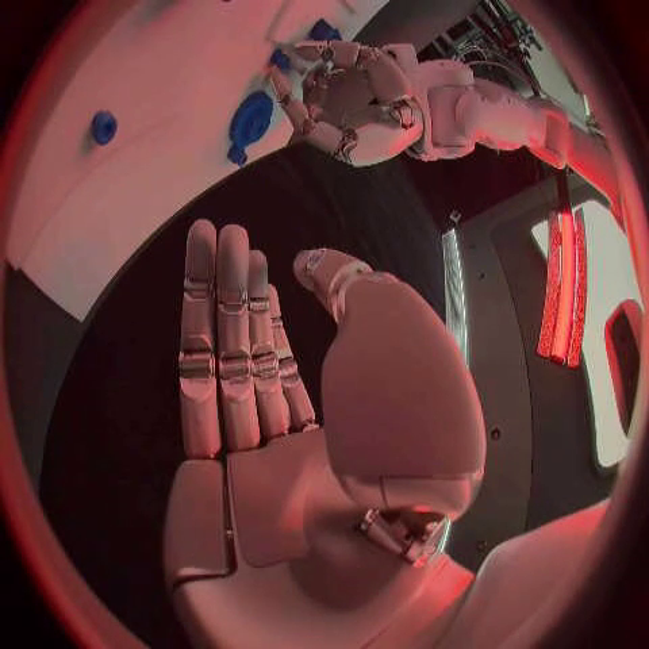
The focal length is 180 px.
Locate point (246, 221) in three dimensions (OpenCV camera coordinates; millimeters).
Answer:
(-106, -117, 233)

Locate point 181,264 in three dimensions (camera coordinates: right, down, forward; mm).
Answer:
(-155, -53, 164)

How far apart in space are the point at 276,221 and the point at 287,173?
0.097m

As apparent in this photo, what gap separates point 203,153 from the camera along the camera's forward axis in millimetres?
134

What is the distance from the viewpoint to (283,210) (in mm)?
283

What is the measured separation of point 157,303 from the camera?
14.7 centimetres

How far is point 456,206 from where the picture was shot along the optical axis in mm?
1911

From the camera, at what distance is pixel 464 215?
192.5cm

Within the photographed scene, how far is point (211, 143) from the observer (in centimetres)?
13.4

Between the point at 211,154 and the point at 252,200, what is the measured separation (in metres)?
0.095

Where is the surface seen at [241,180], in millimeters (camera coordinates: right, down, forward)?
(-119, -171, 226)

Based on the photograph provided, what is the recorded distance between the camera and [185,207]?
6.58 inches

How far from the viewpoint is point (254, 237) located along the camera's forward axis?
0.243 meters

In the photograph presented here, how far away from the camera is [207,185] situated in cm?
18.0
